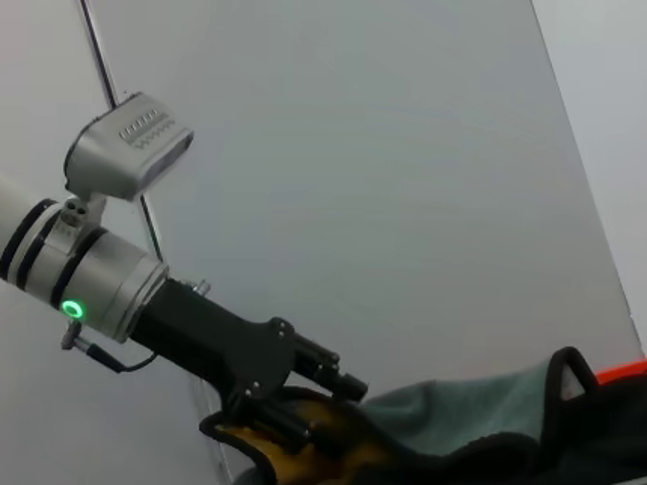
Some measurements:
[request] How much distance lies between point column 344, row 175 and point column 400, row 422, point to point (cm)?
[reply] Approximately 27.4cm
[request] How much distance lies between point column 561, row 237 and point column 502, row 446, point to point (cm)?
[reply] Approximately 36.0cm
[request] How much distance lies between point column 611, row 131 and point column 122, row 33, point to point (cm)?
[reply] Approximately 41.9cm
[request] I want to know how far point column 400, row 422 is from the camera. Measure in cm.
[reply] Approximately 53.6cm
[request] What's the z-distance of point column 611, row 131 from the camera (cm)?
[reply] Approximately 79.7cm
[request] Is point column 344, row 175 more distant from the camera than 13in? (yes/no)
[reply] Yes
